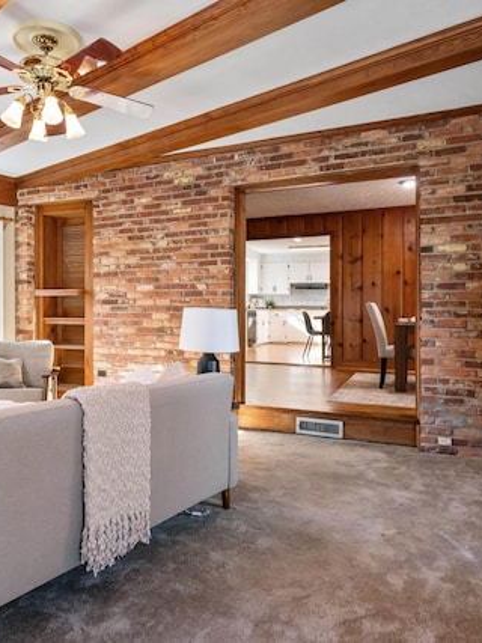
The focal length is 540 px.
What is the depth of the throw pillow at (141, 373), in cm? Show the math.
Opposite edges: (125, 373), (157, 375)
Actual span ≈ 18.3 cm
Span in the image = √((157 - 125)² + (375 - 373)²) = 32 px
Distance = focal length × actual span / span in the image = 540 × 18.3 / 32 = 308.8 cm
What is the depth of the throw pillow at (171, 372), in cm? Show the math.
Opposite edges: (156, 380), (185, 370)
Actual span ≈ 17.2 cm
Span in the image = √((185 - 156)² + (380 - 370)²) = 31 px
Distance = focal length × actual span / span in the image = 540 × 17.2 / 31 = 299.6 cm
